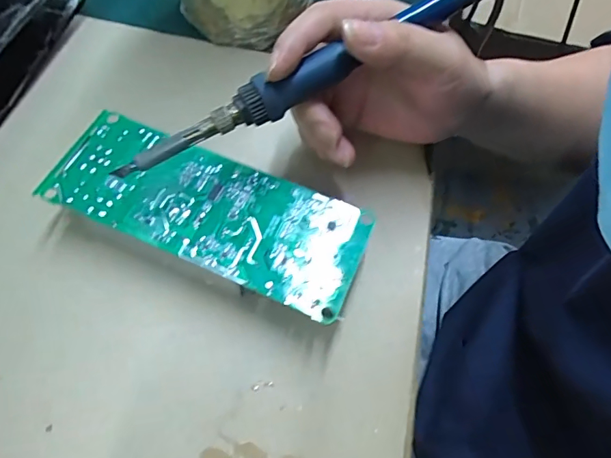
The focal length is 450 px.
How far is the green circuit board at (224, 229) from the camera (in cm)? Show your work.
Edge pixels: (71, 146), (356, 273)
Real size ≈ 17.0 cm
Apparent size = sqrt((356 - 71)^2 + (273 - 146)^2) = 312 px
Distance = focal length * real size / apparent size = 450 * 17.0 / 312 = 24.5 cm
